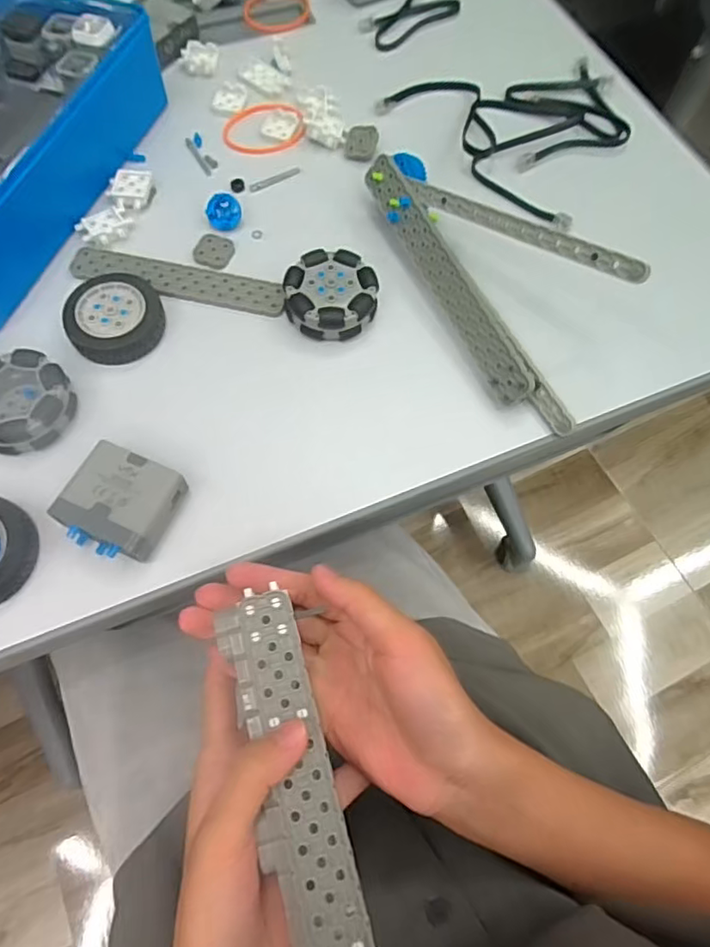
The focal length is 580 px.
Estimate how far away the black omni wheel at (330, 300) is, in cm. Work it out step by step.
Endpoints: (282, 288), (379, 288)
Real span ≈ 6.5 cm
Apparent span = 379 − 282 = 97 px
Depth = focal length × real span / apparent span = 580 × 6.5 / 97 = 38.9 cm
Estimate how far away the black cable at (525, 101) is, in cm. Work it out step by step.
Endpoints: (392, 94), (557, 223)
Real span ≈ 17.0 cm
Apparent span = √((557 − 392)² + (223 − 94)²) = 209 px
Depth = focal length × real span / apparent span = 580 × 17.0 / 209 = 47.2 cm
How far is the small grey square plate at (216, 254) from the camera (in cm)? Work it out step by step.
Endpoints: (194, 246), (232, 257)
Real span ≈ 2.8 cm
Apparent span = √((232 − 194)² + (257 − 246)²) = 40 px
Depth = focal length × real span / apparent span = 580 × 2.8 / 40 = 40.6 cm
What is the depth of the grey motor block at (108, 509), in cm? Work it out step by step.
Endpoints: (70, 479), (171, 523)
Real span ≈ 6.1 cm
Apparent span = √((171 − 70)² + (523 − 479)²) = 110 px
Depth = focal length × real span / apparent span = 580 × 6.1 / 110 = 32.2 cm
